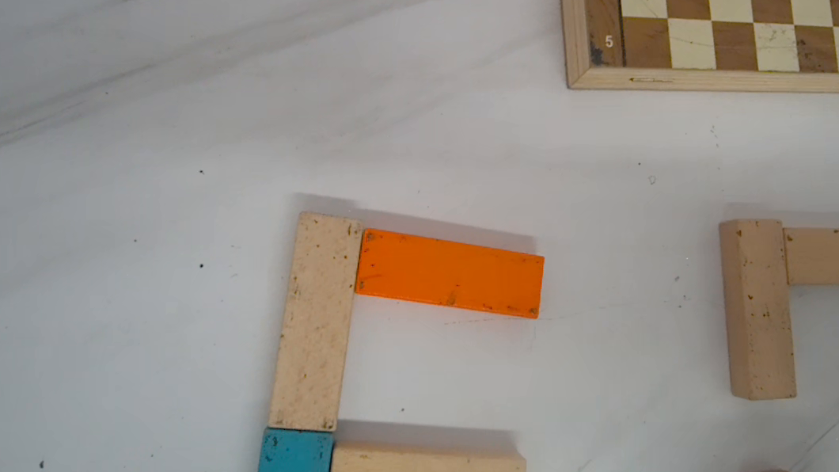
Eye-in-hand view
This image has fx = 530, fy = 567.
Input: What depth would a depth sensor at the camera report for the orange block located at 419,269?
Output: It's roughly 25.0 centimeters from the lens.
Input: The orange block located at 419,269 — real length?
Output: Approximately 8.8 centimeters.
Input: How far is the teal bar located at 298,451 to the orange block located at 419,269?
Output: Estimated: 9.0 centimeters.
